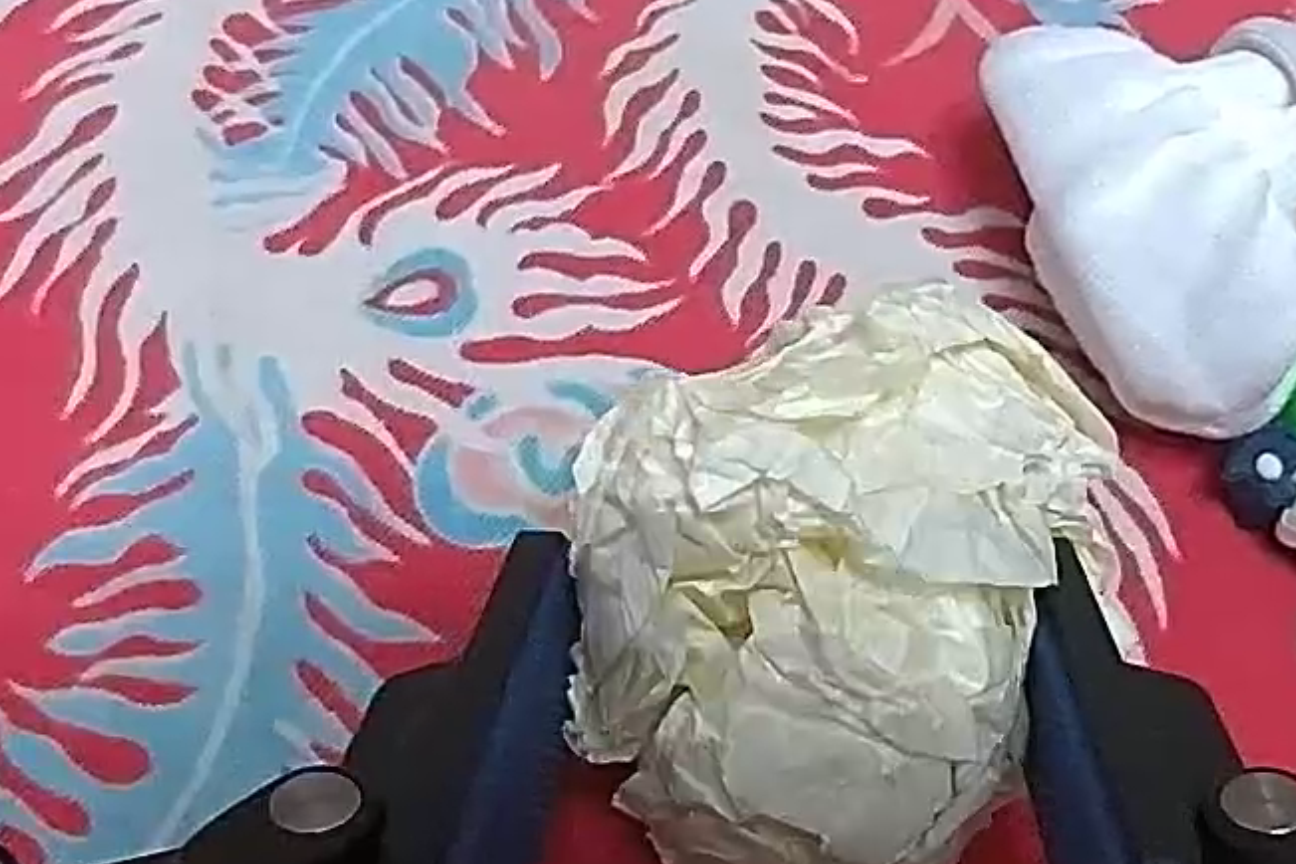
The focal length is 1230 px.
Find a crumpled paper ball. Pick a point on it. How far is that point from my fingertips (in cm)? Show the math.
Where the fingertips would meet: pixel (801, 570), depth: about 13.1 cm
Crumpled paper ball: pixel (833, 600), depth: about 9.4 cm
Forward = object depth - fingertip depth = 9.4 - 13.1 = -3.7 cm
Right of the fingertips: about 0.3 cm
Down from the fingertips: about -0.7 cm
Distance = sqrt(forward^2 + right^2 + down^2) = sqrt((-3.7)^2 + 0.3^2 + (-0.7)^2) = 3.8 cm
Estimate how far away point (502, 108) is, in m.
0.185
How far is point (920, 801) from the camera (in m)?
0.093
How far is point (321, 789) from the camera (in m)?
0.074
